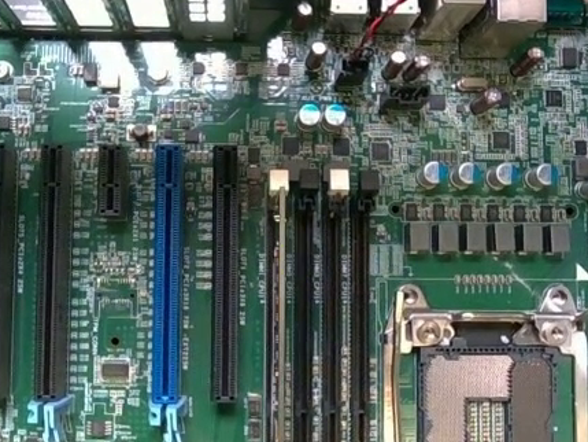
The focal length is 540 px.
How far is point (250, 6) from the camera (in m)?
0.203
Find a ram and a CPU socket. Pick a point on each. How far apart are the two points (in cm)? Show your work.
Ram: pixel (277, 324), depth ≈ 19.7 cm
CPU socket: pixel (487, 422), depth ≈ 19.6 cm
Gap across the image ≈ 8.5 cm
Depth gap = 19.7 - 19.6 = 0.1 cm
Total distance = √(gap across the image² + depth gap²) = √(8.5² + 0.1²) = 8.5 cm
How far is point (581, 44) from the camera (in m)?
0.207
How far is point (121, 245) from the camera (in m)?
0.199
